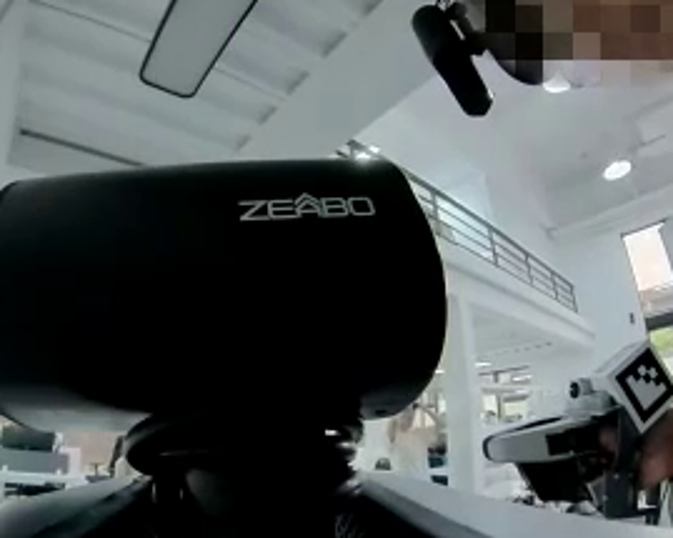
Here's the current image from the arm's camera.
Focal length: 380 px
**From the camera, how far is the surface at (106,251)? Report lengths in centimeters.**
About 8.2 cm.

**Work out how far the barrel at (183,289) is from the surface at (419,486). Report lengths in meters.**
About 0.084 m.

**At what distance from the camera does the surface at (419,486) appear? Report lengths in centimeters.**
About 9.9 cm.

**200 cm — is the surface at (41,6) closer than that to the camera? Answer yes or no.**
Yes.

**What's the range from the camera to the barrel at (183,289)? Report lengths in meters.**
About 0.084 m.

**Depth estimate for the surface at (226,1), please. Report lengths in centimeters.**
About 80.9 cm.

